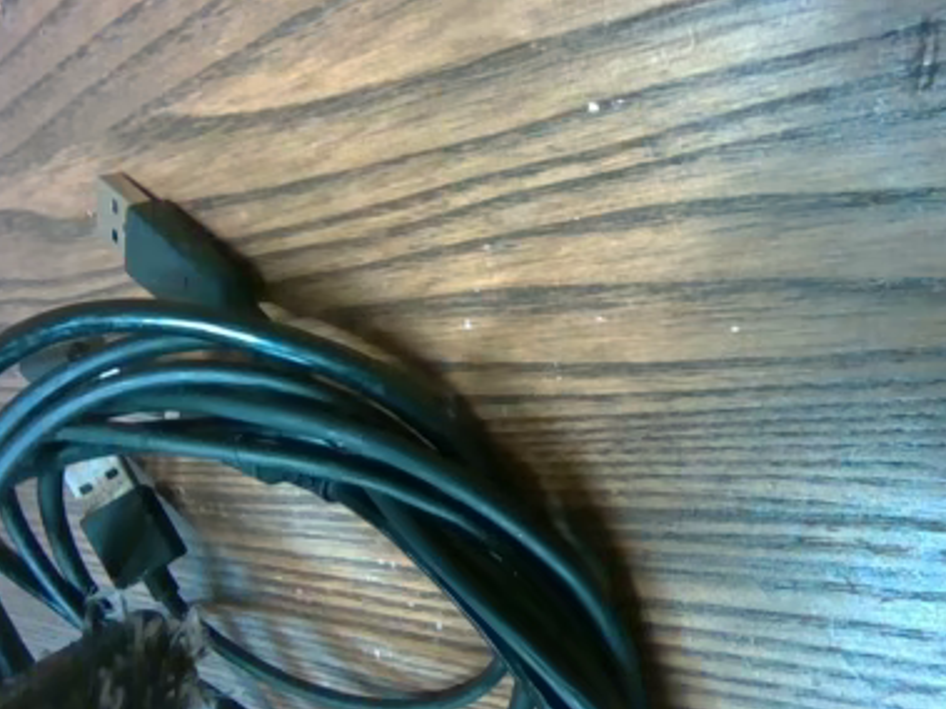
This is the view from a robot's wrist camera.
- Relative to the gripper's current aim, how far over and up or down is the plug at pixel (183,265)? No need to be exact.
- Left: 69 mm, then up: 30 mm
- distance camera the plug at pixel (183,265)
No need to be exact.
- About 134 mm
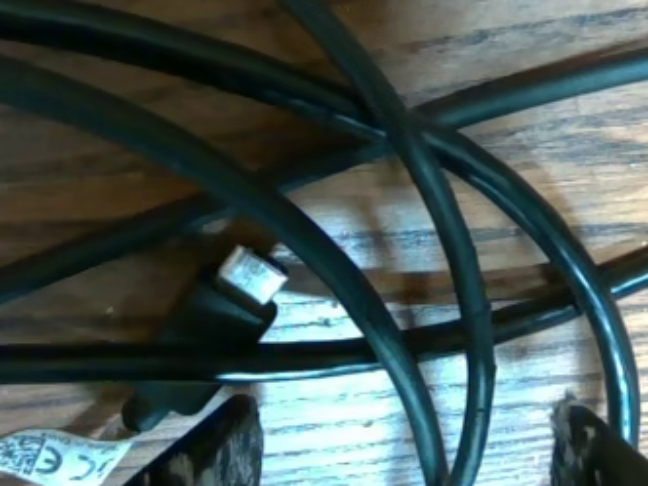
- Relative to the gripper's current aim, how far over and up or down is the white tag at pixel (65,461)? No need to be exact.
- Left: 49 mm, then down: 0 mm
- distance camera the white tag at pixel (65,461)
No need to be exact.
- About 91 mm
